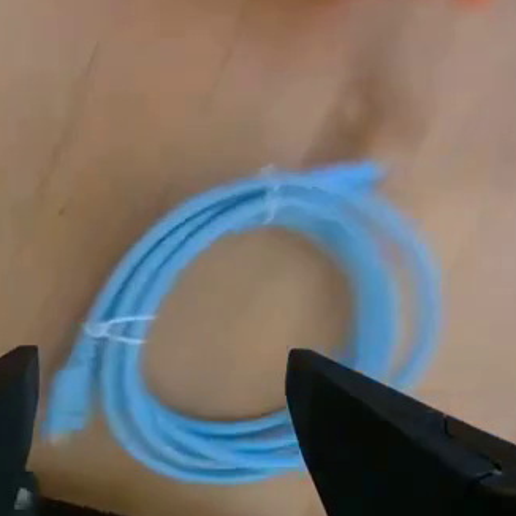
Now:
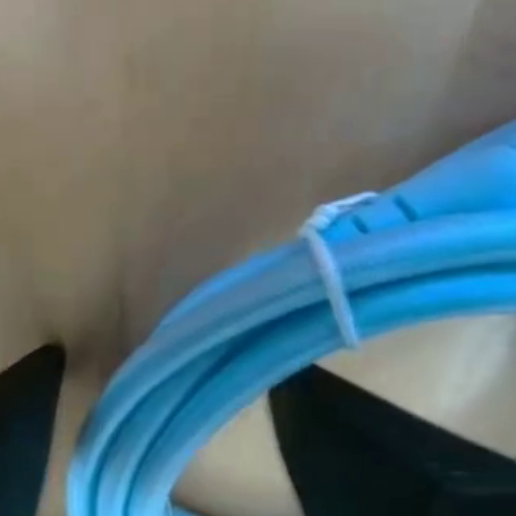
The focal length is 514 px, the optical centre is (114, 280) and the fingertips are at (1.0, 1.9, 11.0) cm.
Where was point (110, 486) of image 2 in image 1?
[121, 300]
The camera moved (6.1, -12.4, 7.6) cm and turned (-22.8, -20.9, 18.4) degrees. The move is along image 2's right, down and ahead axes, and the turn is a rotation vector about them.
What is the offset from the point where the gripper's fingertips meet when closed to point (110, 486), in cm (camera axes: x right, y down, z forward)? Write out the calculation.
In image 1: (121, 300)
Lens distortion: small
With the camera's turn undone = (121, 300) rotated by (22.8, 20.9, -18.4) degrees = (296, 44)
Disparity in y = 44 − 486 = -442 px
Pixels from centre = 44 − 280 = -236 px
Depth = (focal length × move down − pixels from centre × move ahead) / disparity = (514 × (-12.4) − (-236) × 7.6) / (-442) = (-6373.6 − (-1793.6)) / (-442) = -4580 / (-442) = 10.4 cm
Right of the camera = (x − centre x) × depth / focal length = (110 − 114) × 10.4 / 514 = -0.1 cm
Down from the camera = (y − centre y) × depth / focal length = (486 − 280) × 10.4 / 514 = 4.2 cm
From the fingertips = (right, down, depth) − fingertips = (-0.1, 4.2, 10.4) − (1.0, 1.9, 11.0) = (-1.1, 2.3, -0.6) cm
Would closing now pinch that exact spot? no
